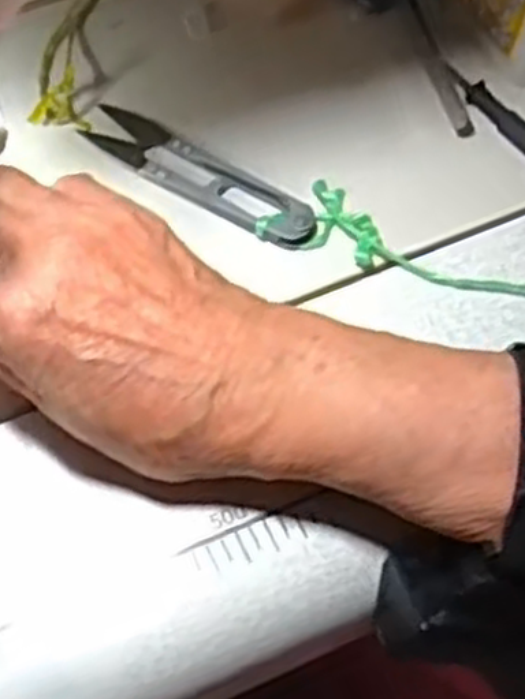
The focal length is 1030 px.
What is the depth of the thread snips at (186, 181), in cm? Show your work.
Opposite edges: (101, 110), (316, 229)
Actual span ≈ 9.3 cm
Span in pixels = √((316 - 101)² + (229 - 110)²) = 246 px
Distance = focal length × actual span / span in pixels = 1030 × 9.3 / 246 = 38.9 cm
